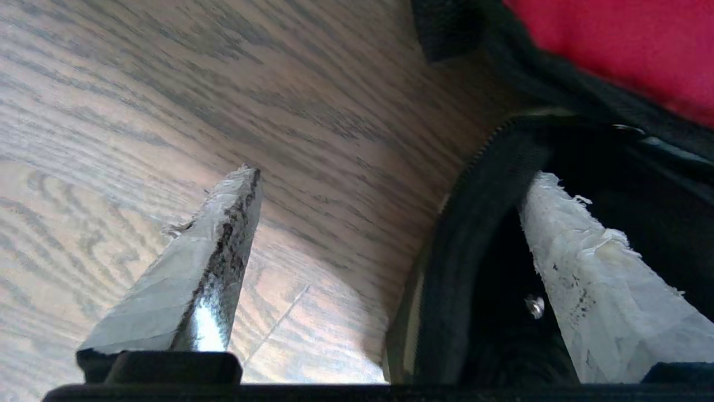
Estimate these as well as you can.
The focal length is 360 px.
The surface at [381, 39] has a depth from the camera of 0.158 metres.
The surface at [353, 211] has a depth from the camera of 0.206 metres.
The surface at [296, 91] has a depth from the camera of 0.166 metres.
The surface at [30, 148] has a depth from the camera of 0.165 metres.
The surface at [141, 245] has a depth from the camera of 0.202 metres.
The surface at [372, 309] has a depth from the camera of 0.252 metres.
